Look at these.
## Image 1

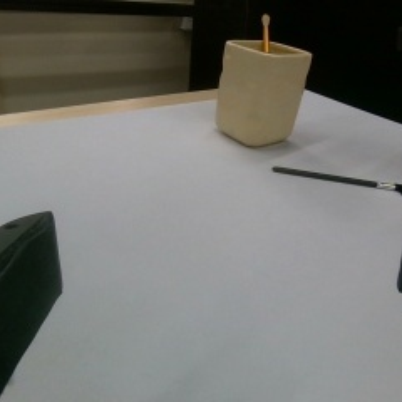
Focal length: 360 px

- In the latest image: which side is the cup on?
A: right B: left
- A
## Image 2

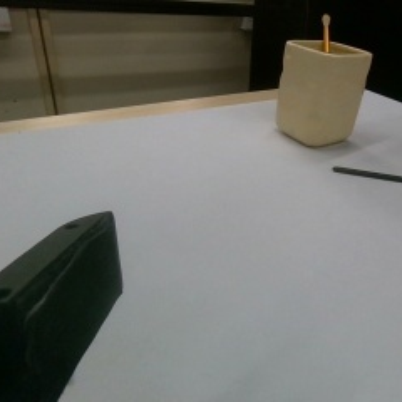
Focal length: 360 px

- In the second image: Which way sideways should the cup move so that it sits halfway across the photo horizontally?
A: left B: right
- A
